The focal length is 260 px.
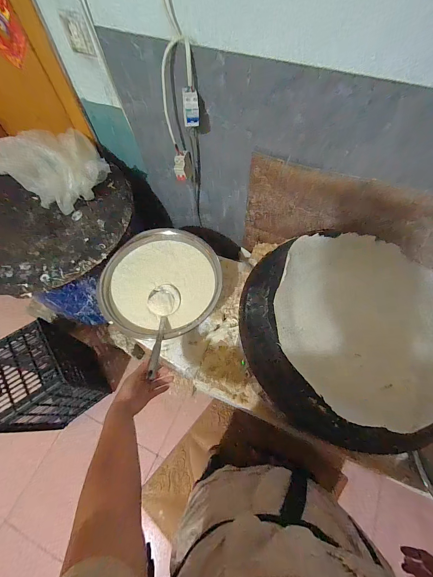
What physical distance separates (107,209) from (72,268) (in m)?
0.239

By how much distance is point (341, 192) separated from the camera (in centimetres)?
74.6

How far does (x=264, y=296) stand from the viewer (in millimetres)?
651

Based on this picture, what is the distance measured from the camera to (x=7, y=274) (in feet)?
2.628

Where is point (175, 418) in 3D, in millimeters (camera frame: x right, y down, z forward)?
(-204, 650, 1274)

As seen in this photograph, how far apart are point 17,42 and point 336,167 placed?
4.368 feet

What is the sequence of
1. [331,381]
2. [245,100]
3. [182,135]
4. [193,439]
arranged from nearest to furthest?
1. [331,381]
2. [245,100]
3. [182,135]
4. [193,439]

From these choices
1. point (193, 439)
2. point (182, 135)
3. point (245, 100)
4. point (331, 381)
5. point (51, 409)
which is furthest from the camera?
point (193, 439)

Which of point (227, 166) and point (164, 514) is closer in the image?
point (227, 166)

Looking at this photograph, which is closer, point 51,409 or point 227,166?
point 227,166

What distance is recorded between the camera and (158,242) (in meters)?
0.962

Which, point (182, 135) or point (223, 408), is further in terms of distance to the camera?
point (223, 408)

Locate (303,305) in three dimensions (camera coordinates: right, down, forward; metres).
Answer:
(0.220, 0.043, 0.643)

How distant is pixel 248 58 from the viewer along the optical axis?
1.885 ft

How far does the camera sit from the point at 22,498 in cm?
116.0

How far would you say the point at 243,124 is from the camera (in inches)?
27.67

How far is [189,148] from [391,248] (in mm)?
676

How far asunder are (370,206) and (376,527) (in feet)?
4.430

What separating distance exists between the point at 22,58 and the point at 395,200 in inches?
60.18

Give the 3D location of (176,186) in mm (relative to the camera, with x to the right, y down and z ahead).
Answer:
(-162, -416, 1045)

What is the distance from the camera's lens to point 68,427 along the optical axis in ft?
4.188

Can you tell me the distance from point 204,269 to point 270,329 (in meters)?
0.384

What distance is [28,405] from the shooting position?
0.929m
